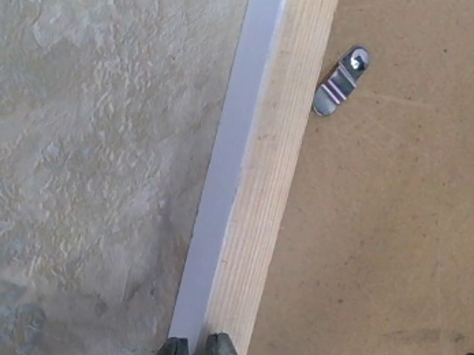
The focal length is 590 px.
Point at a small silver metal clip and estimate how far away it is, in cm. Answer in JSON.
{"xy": [339, 85], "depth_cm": 15.8}
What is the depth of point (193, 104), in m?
0.154
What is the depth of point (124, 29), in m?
0.144
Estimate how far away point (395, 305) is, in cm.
18.4
